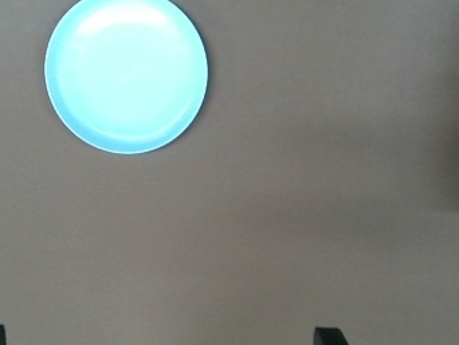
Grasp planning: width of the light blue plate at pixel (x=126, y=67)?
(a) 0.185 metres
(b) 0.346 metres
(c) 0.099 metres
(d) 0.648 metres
a
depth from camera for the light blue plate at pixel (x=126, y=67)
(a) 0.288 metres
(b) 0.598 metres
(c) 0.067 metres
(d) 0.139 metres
b
